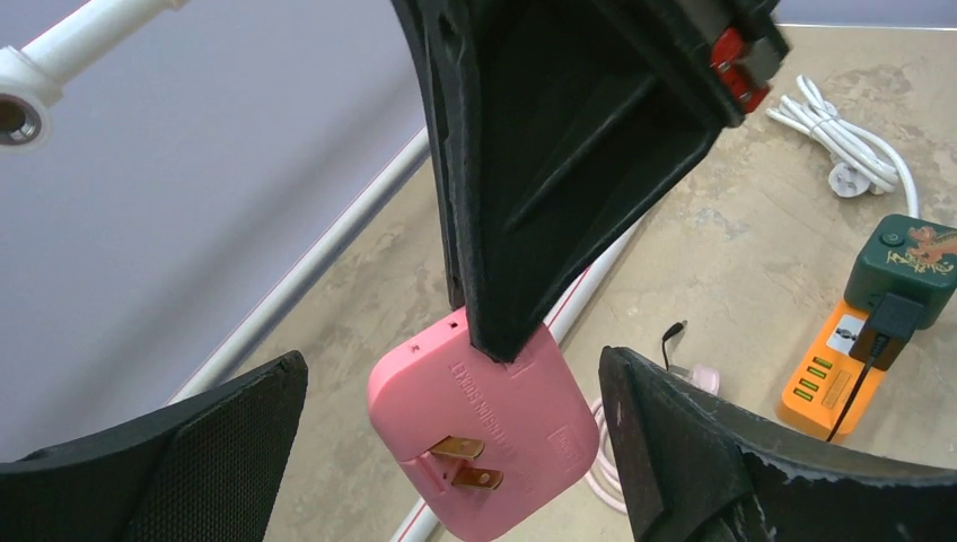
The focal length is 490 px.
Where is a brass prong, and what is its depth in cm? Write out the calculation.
Position in the image: (459, 448)
Edges: (435, 445), (482, 451)
Size in pixels = sqrt((482 - 435)**2 + (451 - 445)**2) = 47 px
Actual size ~ 1.3 cm
Distance = focal length * actual size / size in pixels = 490 * 1.3 / 47 = 13.6 cm
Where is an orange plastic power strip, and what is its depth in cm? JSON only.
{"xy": [822, 381], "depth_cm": 36.5}
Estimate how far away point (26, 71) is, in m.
0.28
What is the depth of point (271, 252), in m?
0.67
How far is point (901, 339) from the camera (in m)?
0.32
